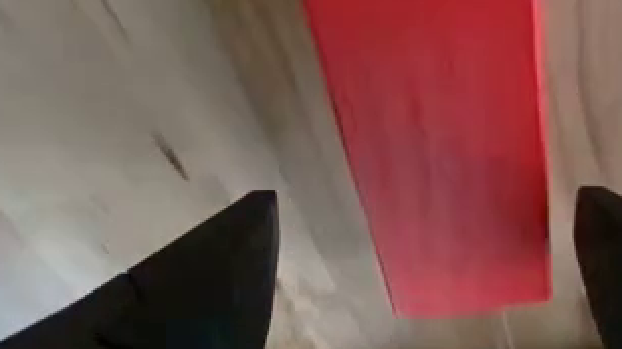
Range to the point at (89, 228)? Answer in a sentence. Along the camera's viewing axis, the point at (89, 228) is 13.7 cm out.
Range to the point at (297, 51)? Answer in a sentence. Along the camera's viewing axis, the point at (297, 51) is 10.3 cm out.
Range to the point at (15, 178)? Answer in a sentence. Along the camera's viewing axis, the point at (15, 178) is 12.7 cm out.
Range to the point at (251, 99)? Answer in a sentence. Along the camera's viewing axis, the point at (251, 99) is 11.1 cm out.
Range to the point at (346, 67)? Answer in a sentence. Along the camera's viewing axis, the point at (346, 67) is 8.6 cm out.
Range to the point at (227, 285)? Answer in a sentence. Along the camera's viewing axis, the point at (227, 285) is 8.3 cm out.
